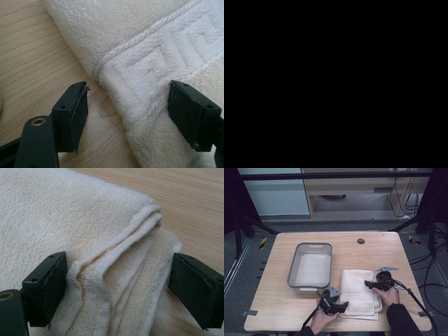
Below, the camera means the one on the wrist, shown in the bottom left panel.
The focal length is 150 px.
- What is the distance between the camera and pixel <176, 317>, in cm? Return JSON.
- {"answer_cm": 10.1}
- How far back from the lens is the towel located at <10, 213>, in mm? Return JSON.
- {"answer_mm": 89}
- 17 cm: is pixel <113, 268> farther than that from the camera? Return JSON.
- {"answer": false}
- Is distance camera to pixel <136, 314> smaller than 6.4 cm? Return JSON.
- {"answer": false}
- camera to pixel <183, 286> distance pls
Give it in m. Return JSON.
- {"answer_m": 0.081}
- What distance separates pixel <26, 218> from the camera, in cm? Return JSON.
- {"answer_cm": 8.5}
